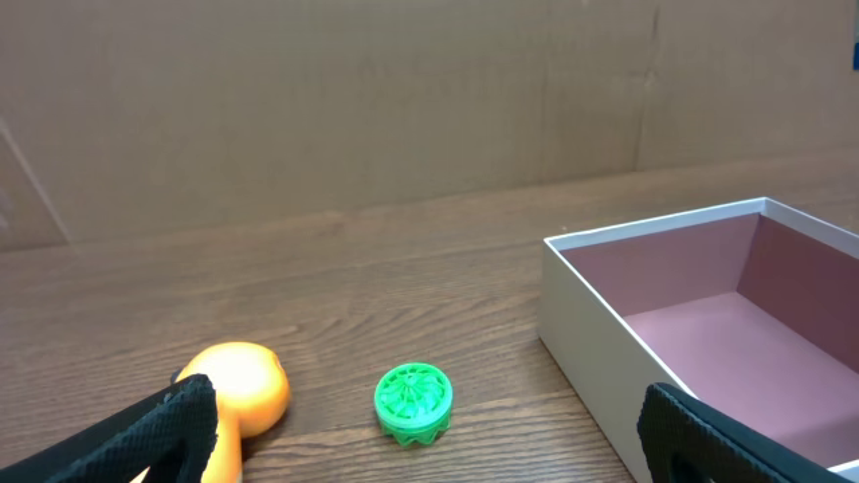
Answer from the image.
gripper advance to level with the box at (699, 301)	24.3 cm
the box at (699, 301) left/right of gripper	Right
remaining stroke from the jaw tips to the orange toy at (239, 364)	13.9 cm
the green cap at (412, 389) left/right of gripper	Left
the orange toy at (239, 364) left/right of gripper	Left
approach-axis distance from fingertips to the green cap at (412, 389)	14.2 cm
